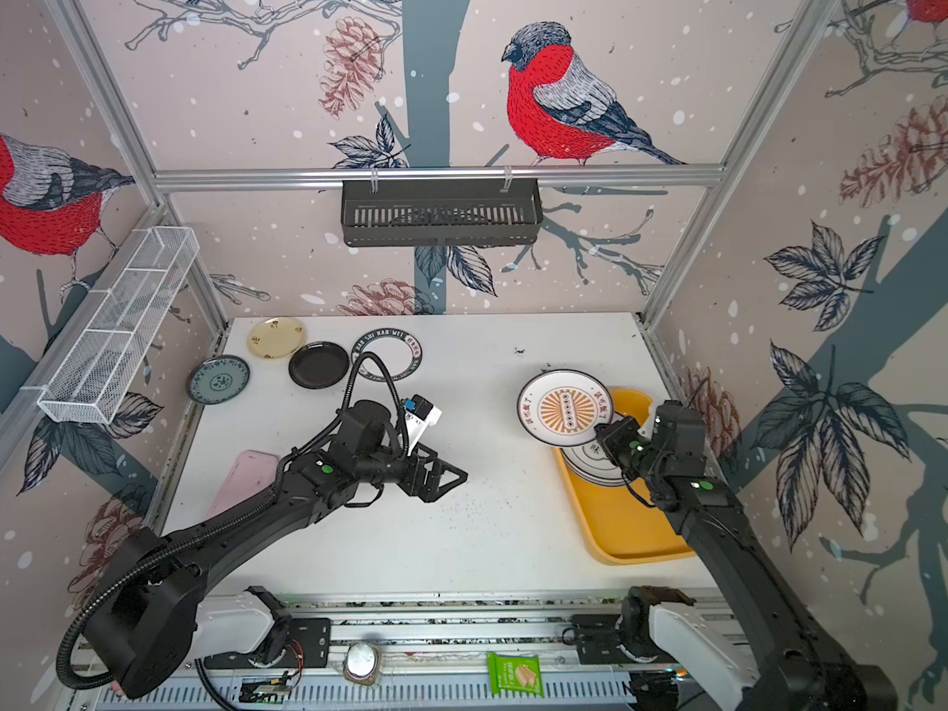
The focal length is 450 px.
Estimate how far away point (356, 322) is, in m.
1.249
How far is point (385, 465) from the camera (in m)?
0.678
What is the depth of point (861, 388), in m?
0.660
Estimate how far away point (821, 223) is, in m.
0.722
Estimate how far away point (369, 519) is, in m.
0.878
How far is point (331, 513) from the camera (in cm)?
61.6
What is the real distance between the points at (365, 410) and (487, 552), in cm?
40.9
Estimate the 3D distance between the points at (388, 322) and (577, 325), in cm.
51.3
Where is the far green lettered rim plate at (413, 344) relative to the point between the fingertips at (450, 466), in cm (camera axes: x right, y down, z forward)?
-6.4, -22.1, 38.9
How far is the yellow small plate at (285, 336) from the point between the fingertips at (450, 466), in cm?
62.5
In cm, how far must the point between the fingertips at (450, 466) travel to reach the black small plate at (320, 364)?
47.2
